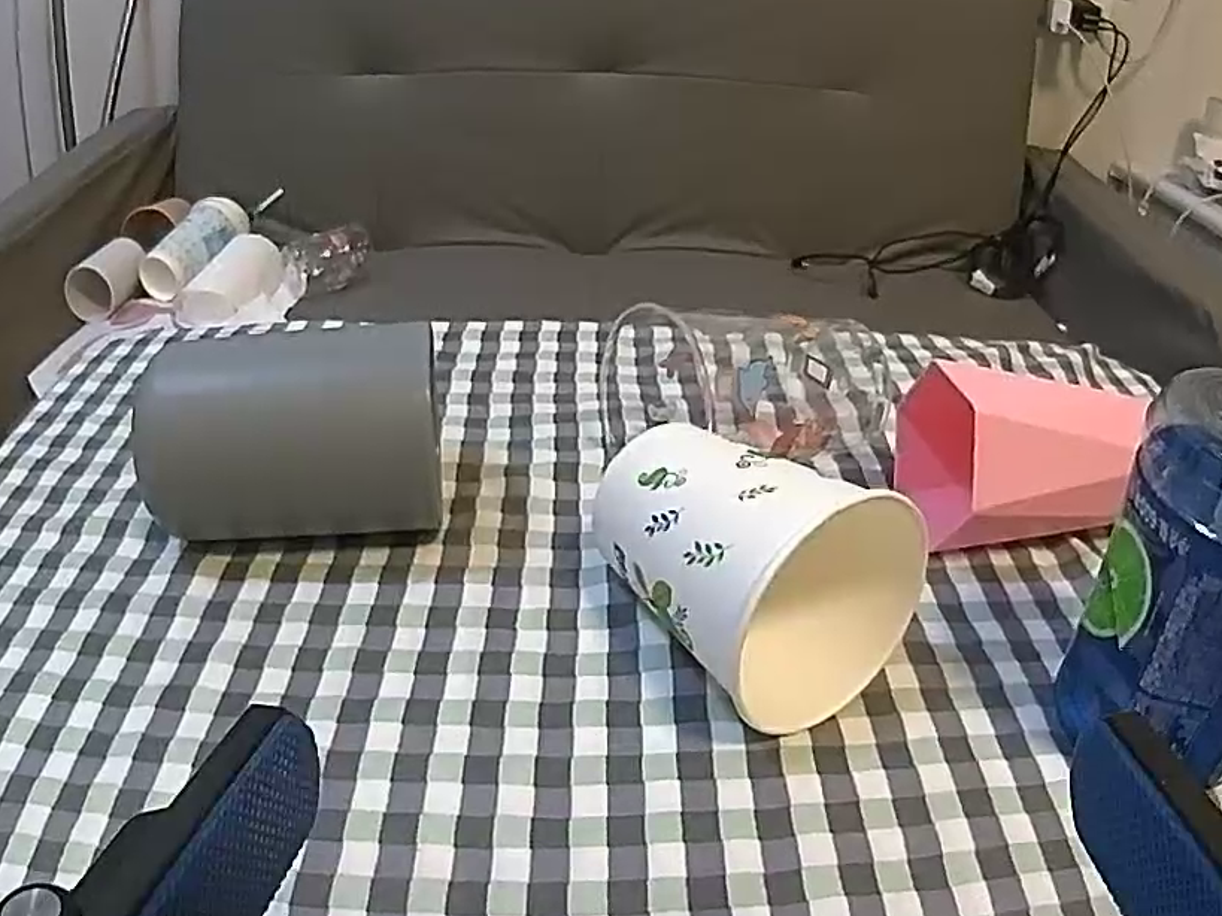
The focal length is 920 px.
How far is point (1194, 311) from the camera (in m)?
0.843
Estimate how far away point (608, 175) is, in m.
1.122
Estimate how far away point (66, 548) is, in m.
0.277
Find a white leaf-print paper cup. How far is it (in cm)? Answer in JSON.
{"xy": [804, 609], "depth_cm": 26.5}
